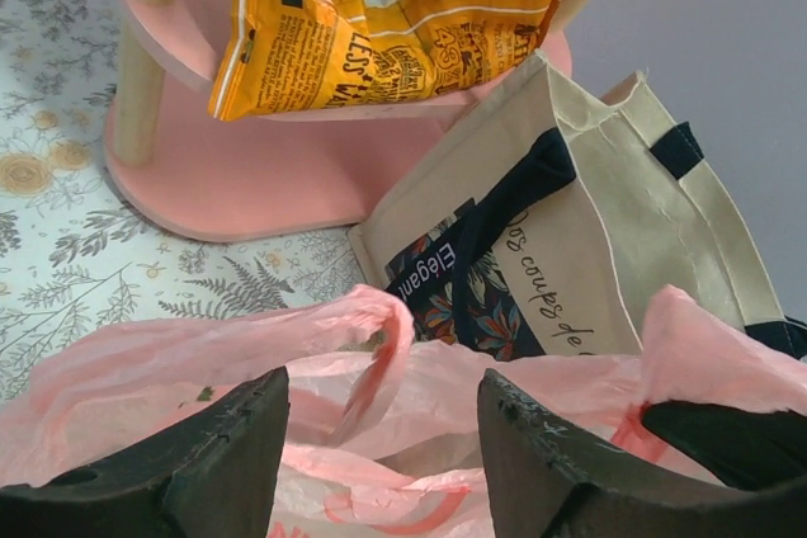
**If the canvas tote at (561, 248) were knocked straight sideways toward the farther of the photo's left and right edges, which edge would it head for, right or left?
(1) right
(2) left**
2

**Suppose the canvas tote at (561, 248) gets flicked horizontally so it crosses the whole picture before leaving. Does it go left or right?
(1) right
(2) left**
2

